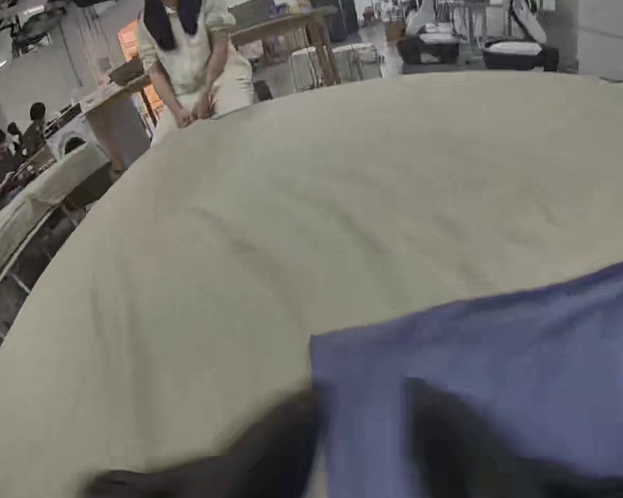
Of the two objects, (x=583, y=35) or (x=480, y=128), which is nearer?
(x=480, y=128)

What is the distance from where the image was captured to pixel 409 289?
0.692ft

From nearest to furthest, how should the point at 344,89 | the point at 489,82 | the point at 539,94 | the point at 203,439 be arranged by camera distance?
the point at 203,439 → the point at 539,94 → the point at 489,82 → the point at 344,89

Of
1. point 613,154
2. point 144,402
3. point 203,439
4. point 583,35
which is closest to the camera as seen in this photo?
point 203,439

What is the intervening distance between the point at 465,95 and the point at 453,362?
56.7 cm

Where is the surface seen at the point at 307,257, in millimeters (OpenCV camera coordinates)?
(-3, 7, 269)

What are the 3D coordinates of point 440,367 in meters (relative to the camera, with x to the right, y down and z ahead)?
(0.075, 0.072, 0.158)

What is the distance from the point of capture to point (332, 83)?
146.4 centimetres

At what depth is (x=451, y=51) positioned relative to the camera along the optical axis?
2.60 meters

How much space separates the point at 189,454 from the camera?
0.16 m

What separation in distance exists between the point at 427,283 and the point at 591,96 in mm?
705

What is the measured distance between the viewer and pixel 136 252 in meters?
0.38

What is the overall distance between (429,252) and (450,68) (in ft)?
10.56

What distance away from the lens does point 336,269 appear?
9.76 inches

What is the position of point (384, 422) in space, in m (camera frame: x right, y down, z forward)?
(0.038, 0.098, 0.147)

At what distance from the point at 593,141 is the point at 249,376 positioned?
1.742 ft

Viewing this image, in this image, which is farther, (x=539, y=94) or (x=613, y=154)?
(x=539, y=94)

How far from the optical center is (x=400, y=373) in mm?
165

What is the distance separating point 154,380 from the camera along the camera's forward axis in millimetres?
216

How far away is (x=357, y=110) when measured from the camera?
0.55 metres

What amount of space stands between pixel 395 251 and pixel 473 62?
3511 millimetres

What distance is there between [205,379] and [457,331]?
7.20 inches

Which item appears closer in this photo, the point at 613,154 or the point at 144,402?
the point at 144,402
